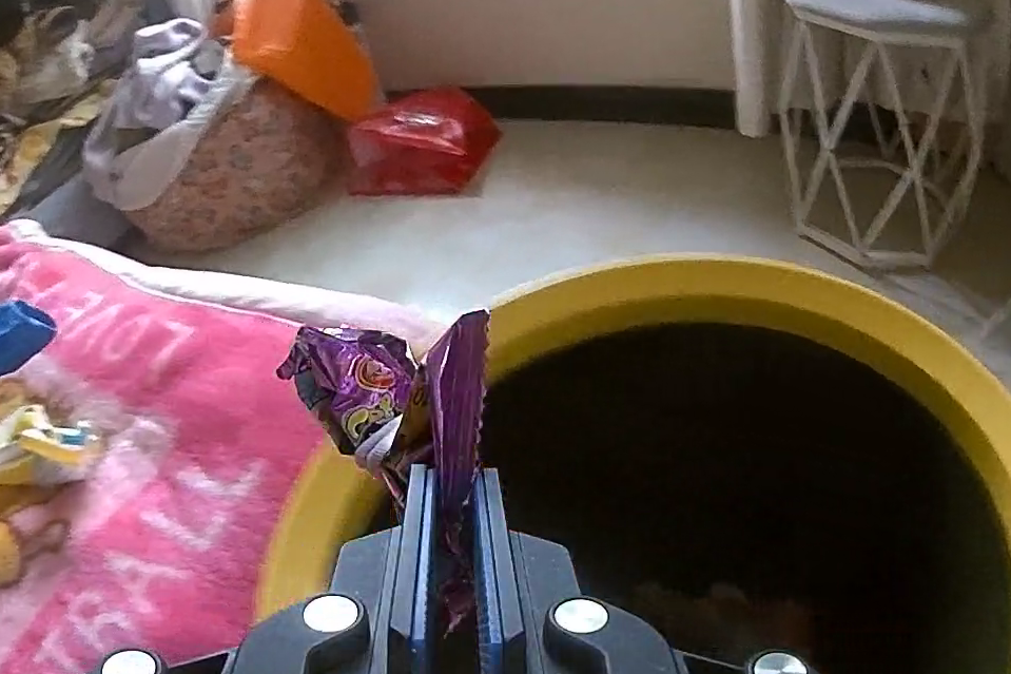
Operator: Based on the image, is the red bag at (x=431, y=141) more than 700 millimetres across?
1: Yes
2: No
Robot: 2: No
Operator: Which direction on screen, down or up, brings the orange bag at (x=290, y=37) to the red bag at (x=431, y=141)?
1: up
2: down
Robot: 2: down
Operator: The camera is staying still. Which way should the orange bag at (x=290, y=37) move so it's centred from side to side in the photo?
1: left
2: right
Robot: 2: right
